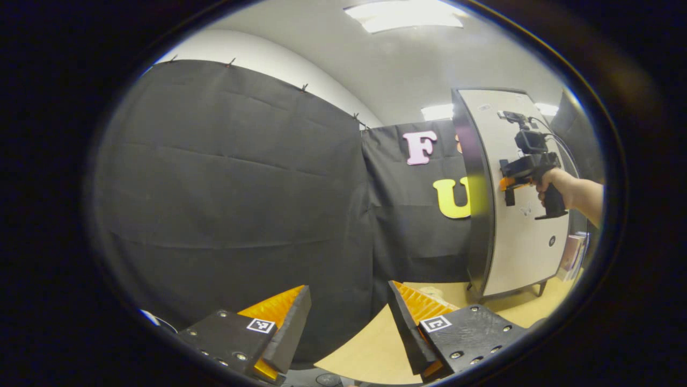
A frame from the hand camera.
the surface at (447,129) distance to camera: 1.170 m
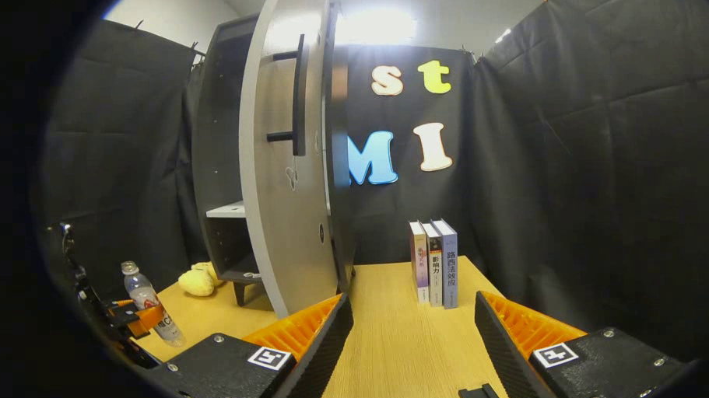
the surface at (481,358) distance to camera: 0.150 m
